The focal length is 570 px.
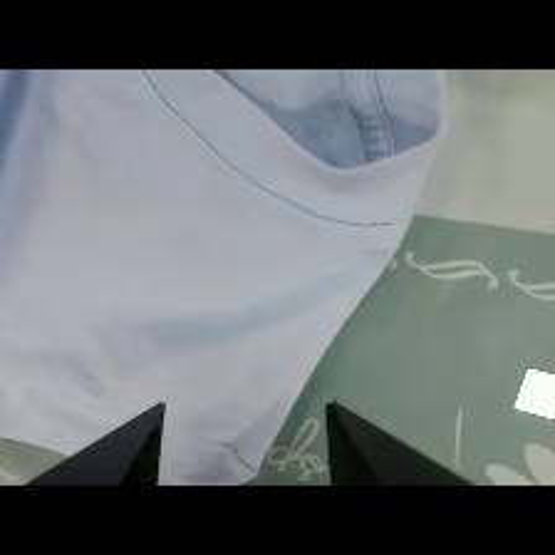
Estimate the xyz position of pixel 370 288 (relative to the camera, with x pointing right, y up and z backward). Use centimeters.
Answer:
(5.3, 0.8, -23.1)

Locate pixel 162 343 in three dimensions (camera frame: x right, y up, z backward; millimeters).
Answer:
(-41, -18, -296)

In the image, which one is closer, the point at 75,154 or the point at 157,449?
the point at 157,449

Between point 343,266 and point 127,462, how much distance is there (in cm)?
12.2

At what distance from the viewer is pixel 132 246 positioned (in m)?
0.269

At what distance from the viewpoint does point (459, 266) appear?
211mm

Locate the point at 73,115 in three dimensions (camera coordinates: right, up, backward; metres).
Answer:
(-0.071, 0.083, -0.243)

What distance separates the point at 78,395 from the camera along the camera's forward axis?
0.345m

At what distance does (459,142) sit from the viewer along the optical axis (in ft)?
0.615

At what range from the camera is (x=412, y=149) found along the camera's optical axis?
19.5 centimetres

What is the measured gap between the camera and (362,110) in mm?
194

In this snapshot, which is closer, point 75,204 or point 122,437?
point 122,437

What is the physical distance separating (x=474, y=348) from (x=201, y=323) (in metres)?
0.124

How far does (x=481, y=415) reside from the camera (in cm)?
24.1

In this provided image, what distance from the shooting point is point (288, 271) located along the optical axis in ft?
0.794

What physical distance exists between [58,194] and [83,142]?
1.33 inches

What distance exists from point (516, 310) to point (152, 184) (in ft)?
0.507

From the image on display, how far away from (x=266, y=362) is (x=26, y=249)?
0.458 ft

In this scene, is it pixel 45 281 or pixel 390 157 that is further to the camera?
pixel 45 281

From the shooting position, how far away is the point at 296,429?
11.41 inches

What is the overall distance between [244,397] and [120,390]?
3.18 inches
